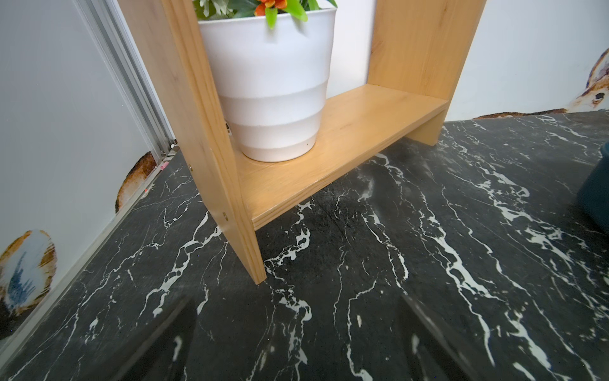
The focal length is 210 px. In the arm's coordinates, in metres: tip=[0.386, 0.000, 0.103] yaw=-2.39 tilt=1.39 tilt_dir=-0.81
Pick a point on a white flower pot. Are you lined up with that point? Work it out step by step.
White flower pot: at (273, 98)
Spot straight below the gripper: (305, 373)
Error right in the picture ≈ -0.017 m
Error up in the picture ≈ 0.132 m
Picture right, in the arm's axes = (cos(yaw), sin(yaw)) = (cos(-2.39), sin(-2.39)) = (-0.731, -0.683)
Picture up, in the arm's axes = (-sin(yaw), cos(yaw)) = (0.683, -0.731)
Move = error right × picture right + error up × picture up = -0.017 × (-0.731, -0.683) + 0.132 × (0.683, -0.731) = (0.103, -0.085) m
Target = tip + move = (0.386, 0.000) + (0.103, -0.085) = (0.489, -0.085) m
Length of the move = √(0.103² + (-0.085)²) = 0.134 m
Lined up (within 0.02 m)? 0.134 ≥ 0.02, so no
